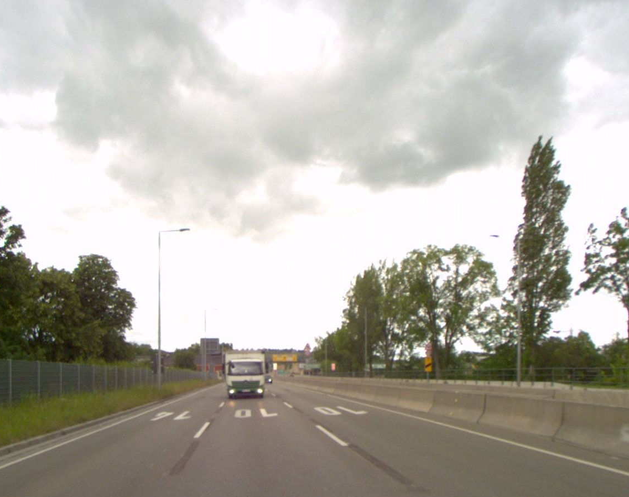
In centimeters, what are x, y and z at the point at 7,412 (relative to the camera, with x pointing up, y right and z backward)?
(-491, -966, -1396)

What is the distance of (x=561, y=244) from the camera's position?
4442 centimetres

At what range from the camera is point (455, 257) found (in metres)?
61.4

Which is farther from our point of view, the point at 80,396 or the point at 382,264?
the point at 382,264

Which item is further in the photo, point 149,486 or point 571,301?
point 571,301

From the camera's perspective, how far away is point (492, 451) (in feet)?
32.2

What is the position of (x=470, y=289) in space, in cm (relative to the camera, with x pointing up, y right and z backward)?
(-519, 1747, -6194)

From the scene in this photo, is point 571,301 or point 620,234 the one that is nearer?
point 620,234

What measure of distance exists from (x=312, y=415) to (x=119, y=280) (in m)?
40.2

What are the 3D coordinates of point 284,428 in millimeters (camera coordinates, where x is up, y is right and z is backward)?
(-5211, -893, -14077)

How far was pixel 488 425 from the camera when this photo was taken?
1303 cm

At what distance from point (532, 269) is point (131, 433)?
38.8m

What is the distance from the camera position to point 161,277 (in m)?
33.5

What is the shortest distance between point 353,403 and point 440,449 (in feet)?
48.7

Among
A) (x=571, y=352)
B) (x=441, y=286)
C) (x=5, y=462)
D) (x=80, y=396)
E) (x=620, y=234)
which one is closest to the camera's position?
(x=5, y=462)

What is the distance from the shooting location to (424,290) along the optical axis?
63.5 meters

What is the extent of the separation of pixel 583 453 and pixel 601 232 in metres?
32.7

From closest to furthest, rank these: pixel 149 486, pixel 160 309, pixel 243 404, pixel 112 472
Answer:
pixel 149 486
pixel 112 472
pixel 243 404
pixel 160 309

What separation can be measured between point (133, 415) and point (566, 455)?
52.5 feet

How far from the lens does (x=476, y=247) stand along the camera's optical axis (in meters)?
61.9

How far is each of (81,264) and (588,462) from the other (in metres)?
50.0

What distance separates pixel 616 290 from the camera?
37.8 metres

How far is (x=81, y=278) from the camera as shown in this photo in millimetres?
48133
